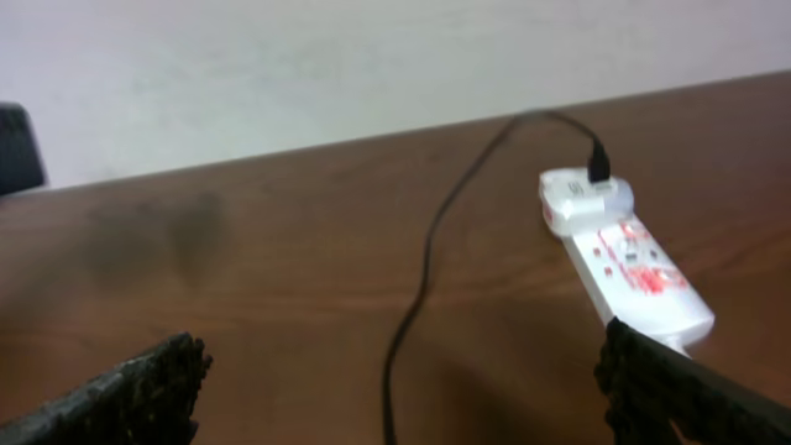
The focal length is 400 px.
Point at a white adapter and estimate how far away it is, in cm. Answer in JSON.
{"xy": [640, 291], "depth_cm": 28.8}
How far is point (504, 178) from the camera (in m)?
0.481
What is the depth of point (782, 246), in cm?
32.3
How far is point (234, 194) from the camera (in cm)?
59.7
